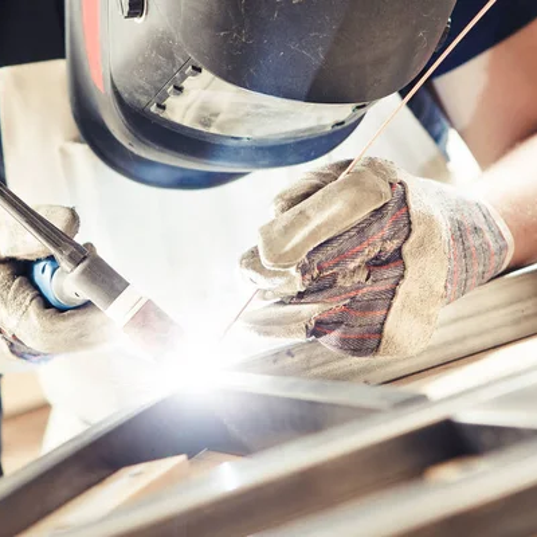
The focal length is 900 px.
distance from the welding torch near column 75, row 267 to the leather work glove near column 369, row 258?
22.2 centimetres or so.
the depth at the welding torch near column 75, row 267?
The welding torch near column 75, row 267 sits about 65.3 centimetres away.
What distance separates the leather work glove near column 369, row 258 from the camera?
The depth is 69.5 centimetres.
